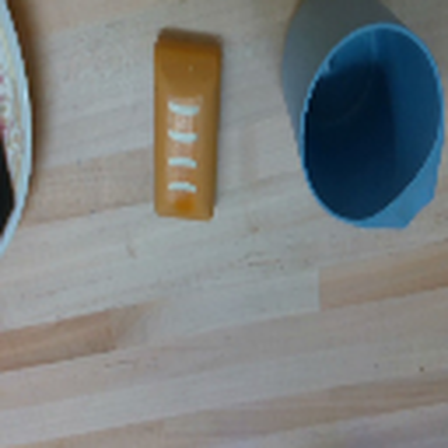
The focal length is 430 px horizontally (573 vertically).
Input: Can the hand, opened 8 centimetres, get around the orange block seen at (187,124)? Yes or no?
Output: yes
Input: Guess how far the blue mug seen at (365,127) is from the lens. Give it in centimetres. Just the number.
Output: 29.6
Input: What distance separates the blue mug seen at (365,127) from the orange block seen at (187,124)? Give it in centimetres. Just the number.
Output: 12.2
